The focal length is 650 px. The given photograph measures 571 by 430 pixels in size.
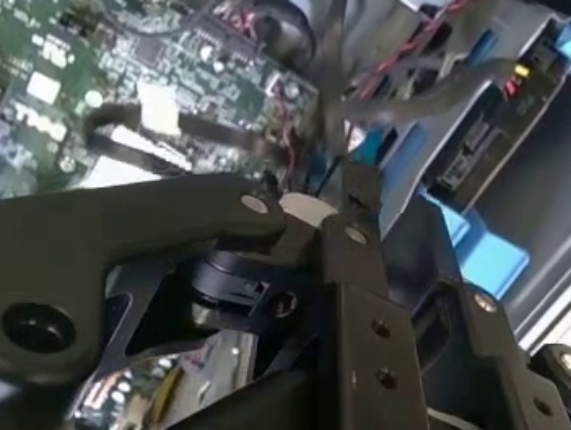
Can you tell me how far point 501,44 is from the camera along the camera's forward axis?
0.721 ft

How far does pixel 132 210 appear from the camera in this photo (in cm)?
9.5

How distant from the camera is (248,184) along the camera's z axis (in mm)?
117

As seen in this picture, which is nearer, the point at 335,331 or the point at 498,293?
the point at 335,331

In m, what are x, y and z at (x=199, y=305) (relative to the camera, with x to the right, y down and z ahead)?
(-0.014, 0.015, 0.106)

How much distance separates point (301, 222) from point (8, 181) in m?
0.286

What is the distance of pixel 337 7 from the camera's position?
249 millimetres

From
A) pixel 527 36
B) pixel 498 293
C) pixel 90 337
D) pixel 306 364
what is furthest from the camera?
pixel 498 293

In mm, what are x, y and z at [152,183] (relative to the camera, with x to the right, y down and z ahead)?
(-21, -5, 104)

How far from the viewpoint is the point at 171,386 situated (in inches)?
16.15

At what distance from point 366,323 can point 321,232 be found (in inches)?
1.16

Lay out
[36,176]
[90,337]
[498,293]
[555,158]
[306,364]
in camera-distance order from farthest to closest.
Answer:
[36,176]
[555,158]
[498,293]
[306,364]
[90,337]

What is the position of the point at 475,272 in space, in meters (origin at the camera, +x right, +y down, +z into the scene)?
(0.072, 0.022, 0.238)

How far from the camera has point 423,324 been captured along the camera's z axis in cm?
12.4

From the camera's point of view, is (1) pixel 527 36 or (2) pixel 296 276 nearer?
(2) pixel 296 276

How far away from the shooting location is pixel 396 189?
0.243 metres

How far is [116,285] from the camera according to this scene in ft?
0.293

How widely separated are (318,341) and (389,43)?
10.82 inches

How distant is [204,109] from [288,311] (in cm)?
25.1

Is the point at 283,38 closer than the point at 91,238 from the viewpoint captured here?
No

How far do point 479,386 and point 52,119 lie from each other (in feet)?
0.996

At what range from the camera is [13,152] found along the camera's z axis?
35.7 centimetres
